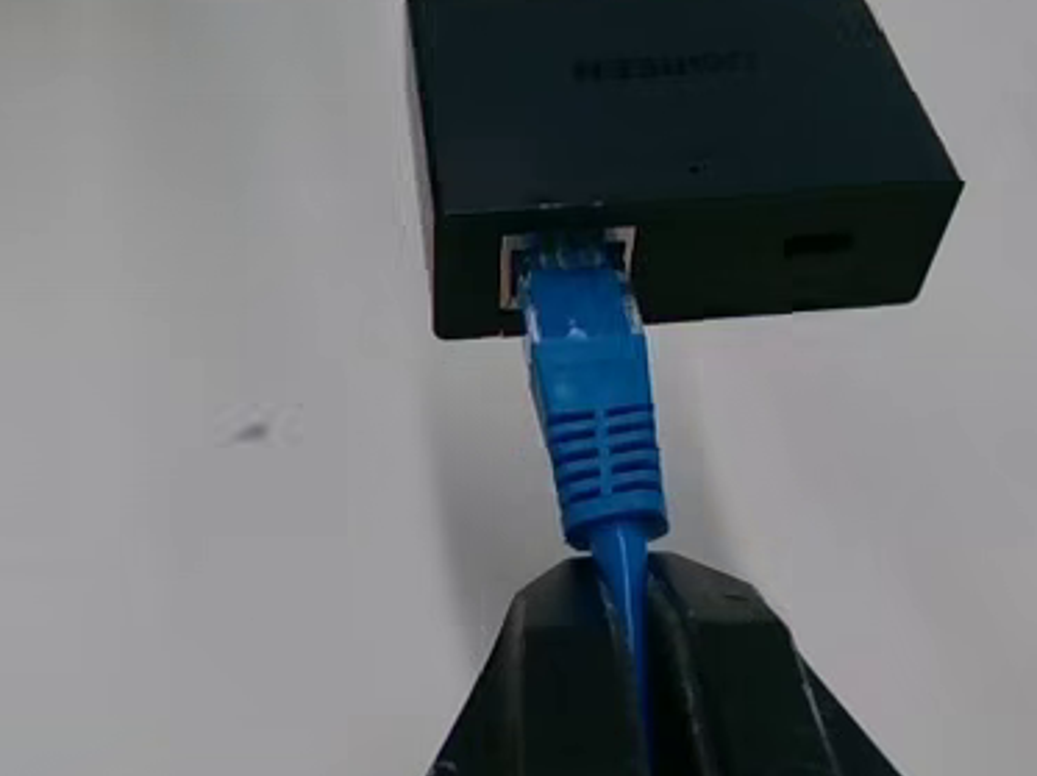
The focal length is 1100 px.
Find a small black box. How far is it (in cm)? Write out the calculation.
Pixel: (713, 109)
Opposite edges: (422, 155), (923, 116)
Size in pixels = √((923 − 422)² + (155 − 116)²) = 503 px
Actual size ≈ 5.5 cm
Depth = focal length × actual size ÷ size in pixels = 1100 × 5.5 ÷ 503 = 12.0 cm
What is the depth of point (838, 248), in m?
0.119
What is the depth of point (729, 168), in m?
0.113
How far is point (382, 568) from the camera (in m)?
0.208
